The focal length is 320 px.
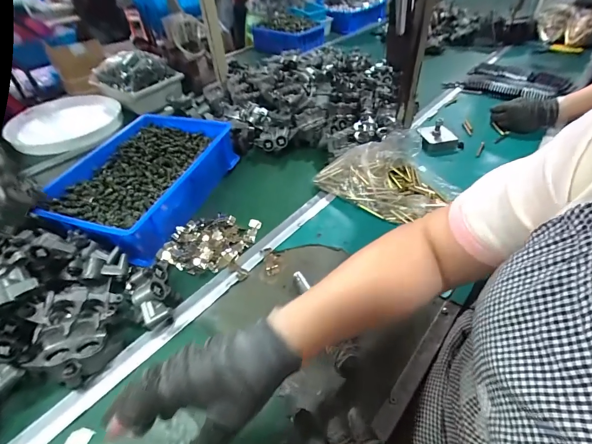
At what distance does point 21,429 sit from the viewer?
0.377 meters

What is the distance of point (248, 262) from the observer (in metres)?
0.535

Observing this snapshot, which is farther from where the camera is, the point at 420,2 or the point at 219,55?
the point at 219,55

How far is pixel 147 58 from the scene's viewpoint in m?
0.973

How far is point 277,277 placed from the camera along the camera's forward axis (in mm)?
508

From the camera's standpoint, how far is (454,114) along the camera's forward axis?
2.912 feet

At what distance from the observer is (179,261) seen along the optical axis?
1.807 ft

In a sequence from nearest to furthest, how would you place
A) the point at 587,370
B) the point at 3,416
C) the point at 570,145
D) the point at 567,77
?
1. the point at 587,370
2. the point at 570,145
3. the point at 3,416
4. the point at 567,77

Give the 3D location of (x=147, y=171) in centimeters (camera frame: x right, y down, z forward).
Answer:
(-31.9, -10.8, 68.4)

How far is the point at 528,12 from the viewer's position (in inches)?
49.46

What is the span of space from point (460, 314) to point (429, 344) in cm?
6.9

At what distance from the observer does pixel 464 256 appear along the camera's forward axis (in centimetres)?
31.2

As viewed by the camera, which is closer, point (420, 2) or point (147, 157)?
point (420, 2)

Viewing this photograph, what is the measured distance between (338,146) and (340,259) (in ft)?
1.004

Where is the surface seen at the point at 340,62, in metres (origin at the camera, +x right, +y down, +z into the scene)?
(0.156, -0.561, 1.124)

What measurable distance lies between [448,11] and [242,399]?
1.786m

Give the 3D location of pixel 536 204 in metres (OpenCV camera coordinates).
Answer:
(0.178, -0.013, 0.236)

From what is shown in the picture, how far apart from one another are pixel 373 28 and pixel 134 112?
1.272m

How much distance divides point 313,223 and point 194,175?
26.4 centimetres

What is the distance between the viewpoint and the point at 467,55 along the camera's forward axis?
53.37 inches

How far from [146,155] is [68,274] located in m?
0.321

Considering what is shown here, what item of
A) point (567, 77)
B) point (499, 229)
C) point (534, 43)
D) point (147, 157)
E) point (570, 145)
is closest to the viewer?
point (570, 145)

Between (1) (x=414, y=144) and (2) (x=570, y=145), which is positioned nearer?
(2) (x=570, y=145)
